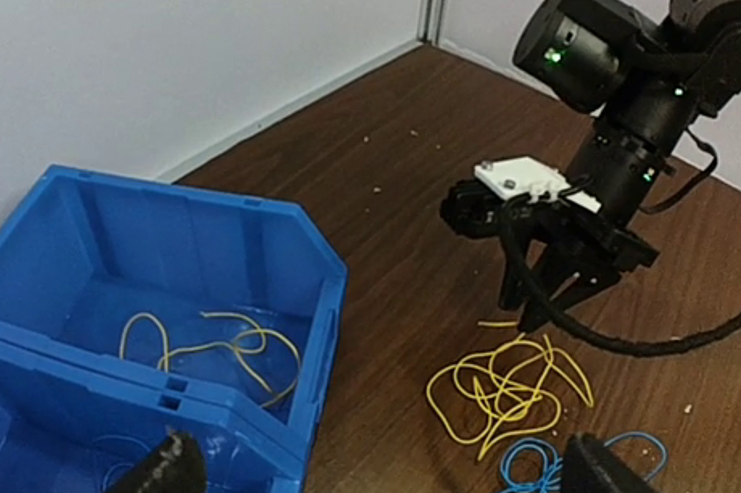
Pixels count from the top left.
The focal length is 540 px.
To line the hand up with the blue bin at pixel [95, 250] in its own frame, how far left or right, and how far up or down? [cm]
23.7 cm to the left / 13.0 cm down

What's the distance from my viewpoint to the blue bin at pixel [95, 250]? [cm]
40.8 cm

